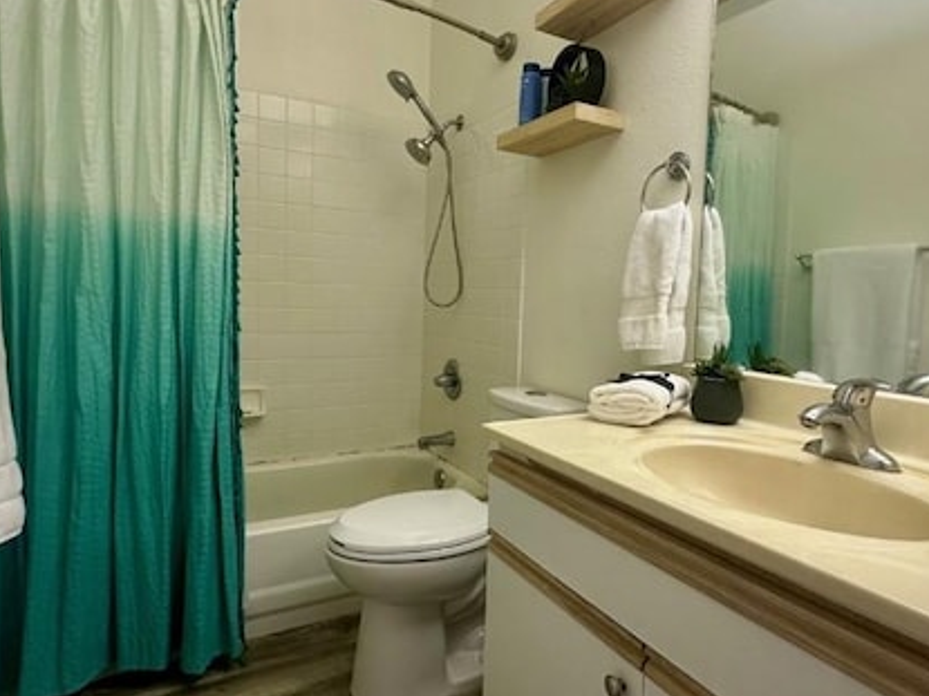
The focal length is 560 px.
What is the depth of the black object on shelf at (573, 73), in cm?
145.6
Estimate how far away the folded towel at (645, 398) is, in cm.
111.9
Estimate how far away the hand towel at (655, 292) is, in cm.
124.6
